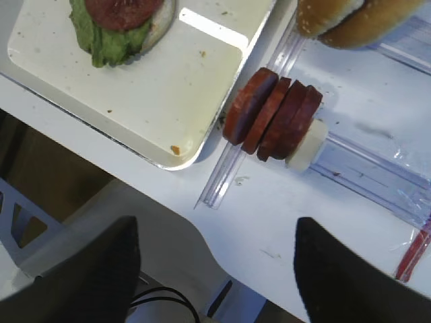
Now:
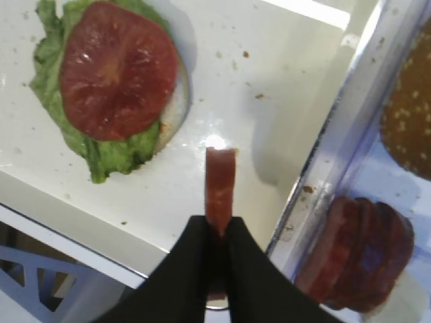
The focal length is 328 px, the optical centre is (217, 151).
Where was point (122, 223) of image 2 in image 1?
[108, 111]
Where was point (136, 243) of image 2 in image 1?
[116, 126]
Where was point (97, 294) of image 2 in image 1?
[64, 248]
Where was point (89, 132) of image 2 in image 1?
[99, 19]
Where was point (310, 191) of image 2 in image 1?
hidden
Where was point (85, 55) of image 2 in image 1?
out of view
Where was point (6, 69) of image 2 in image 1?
out of view
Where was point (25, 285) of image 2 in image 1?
[1, 215]
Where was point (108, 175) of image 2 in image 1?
[105, 64]
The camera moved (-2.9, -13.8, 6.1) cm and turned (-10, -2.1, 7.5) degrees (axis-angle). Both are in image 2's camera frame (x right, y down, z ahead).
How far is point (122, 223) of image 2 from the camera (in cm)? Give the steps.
In image 1: (108, 111)
Lens distortion: small
Without the rotation = (108, 111) rotated by (10, 2.1, -7.5) degrees = (110, 66)
Parallax in y = 66 - 223 = -157 px
Pixels from centre = 66 - 151 = -85 px
Depth = (focal length * move down - pixels from centre * move ahead) / parallax = (328 * (-13.8) - (-85) * 6.1) / (-157) = (-4526.4 - (-518.5)) / (-157) = -4007.9 / (-157) = 25.5 cm
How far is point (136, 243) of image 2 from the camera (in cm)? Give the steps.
In image 1: (116, 126)
Lens distortion: small
Without the rotation = (116, 126) rotated by (10, 2.1, -7.5) degrees = (120, 81)
Parallax in y = 81 - 243 = -162 px
Pixels from centre = 81 - 151 = -70 px
Depth = (focal length * move down - pixels from centre * move ahead) / parallax = (328 * (-13.8) - (-70) * 6.1) / (-162) = (-4526.4 - (-427)) / (-162) = -4099.4 / (-162) = 25.3 cm
